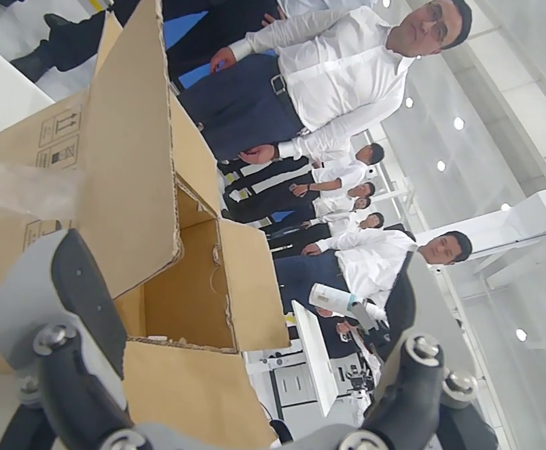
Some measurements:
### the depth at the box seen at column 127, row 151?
Its depth is about 20.8 centimetres.

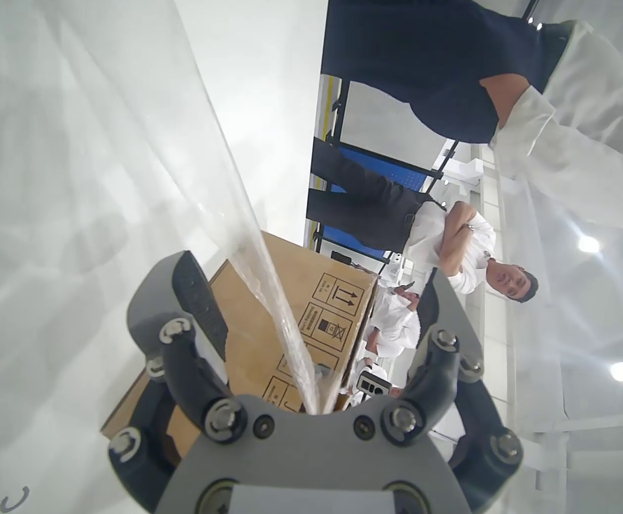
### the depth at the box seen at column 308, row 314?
Its depth is about 24.0 centimetres.

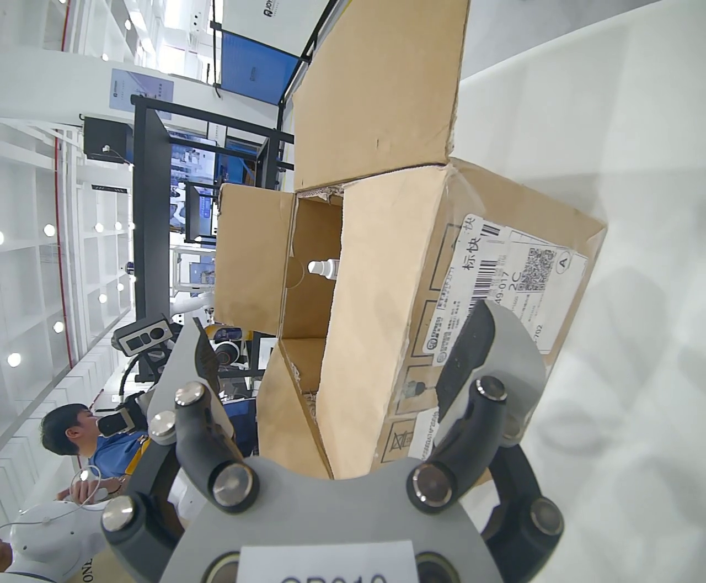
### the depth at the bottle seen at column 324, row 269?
Its depth is about 33.5 centimetres.

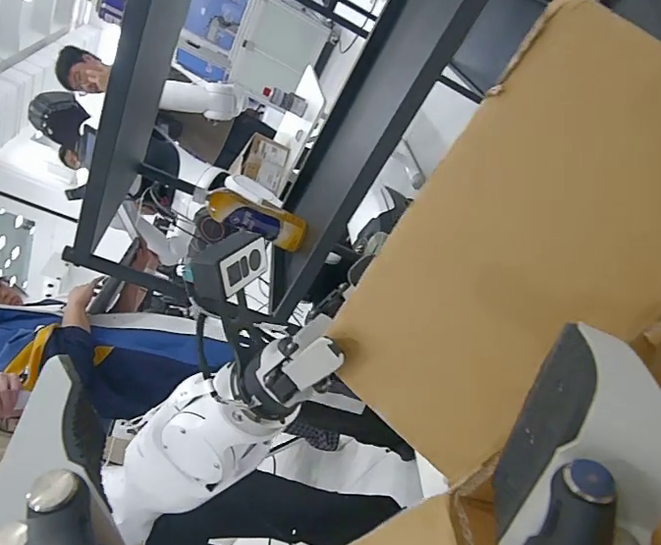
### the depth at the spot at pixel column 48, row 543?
Its depth is about 6.6 centimetres.

